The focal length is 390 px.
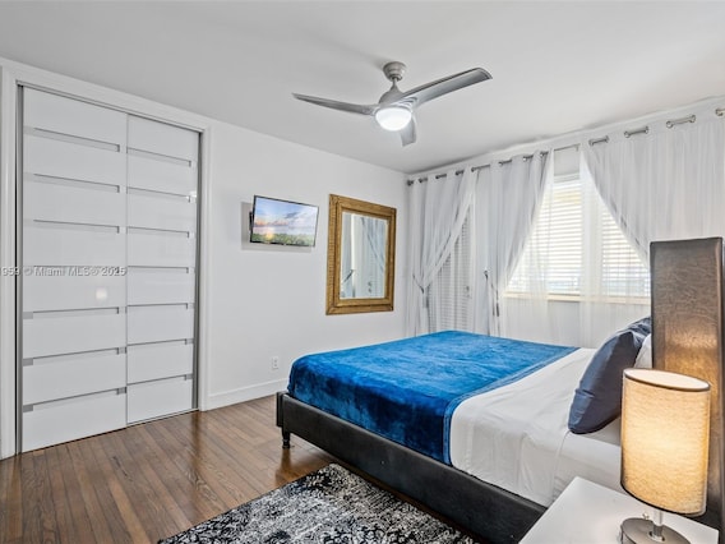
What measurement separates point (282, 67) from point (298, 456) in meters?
2.66

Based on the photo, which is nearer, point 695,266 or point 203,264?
point 695,266

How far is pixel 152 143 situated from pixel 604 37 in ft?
11.1

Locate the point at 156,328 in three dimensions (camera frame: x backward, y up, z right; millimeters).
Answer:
(-3409, -490, -1776)

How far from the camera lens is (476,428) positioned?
5.72ft

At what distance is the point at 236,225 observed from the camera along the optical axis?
3.80m

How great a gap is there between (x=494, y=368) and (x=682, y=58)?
2305 millimetres

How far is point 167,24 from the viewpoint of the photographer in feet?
7.45

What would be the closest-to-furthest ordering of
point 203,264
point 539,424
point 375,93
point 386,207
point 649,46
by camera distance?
point 539,424
point 649,46
point 375,93
point 203,264
point 386,207

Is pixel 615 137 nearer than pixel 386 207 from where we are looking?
Yes

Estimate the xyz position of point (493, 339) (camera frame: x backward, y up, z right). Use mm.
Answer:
(-3563, -614, 1200)

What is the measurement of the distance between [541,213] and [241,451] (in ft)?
11.4

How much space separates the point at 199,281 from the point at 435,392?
251cm

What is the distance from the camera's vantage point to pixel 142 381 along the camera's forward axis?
333cm

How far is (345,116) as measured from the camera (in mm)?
3461

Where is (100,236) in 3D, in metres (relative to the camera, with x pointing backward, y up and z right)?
(-3.09, 0.27, -2.04)

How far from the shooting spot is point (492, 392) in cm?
202

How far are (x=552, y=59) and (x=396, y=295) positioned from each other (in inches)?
133

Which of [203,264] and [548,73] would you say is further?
[203,264]

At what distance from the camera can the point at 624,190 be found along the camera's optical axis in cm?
340

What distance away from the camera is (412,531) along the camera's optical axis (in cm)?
187

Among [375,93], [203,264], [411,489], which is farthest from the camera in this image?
[203,264]

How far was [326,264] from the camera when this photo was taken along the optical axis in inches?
178
